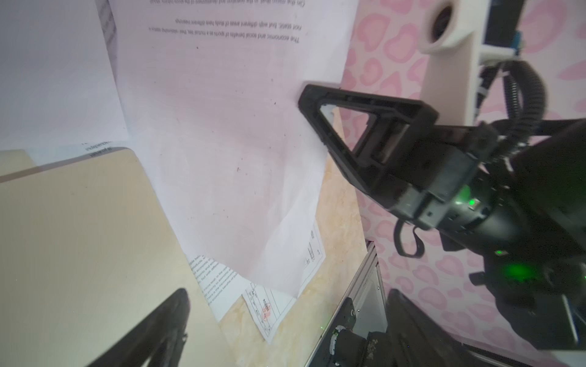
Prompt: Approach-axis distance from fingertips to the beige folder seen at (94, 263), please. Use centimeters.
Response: 7.4

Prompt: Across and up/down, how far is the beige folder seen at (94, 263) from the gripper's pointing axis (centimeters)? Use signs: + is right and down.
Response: -16.8, 5.3

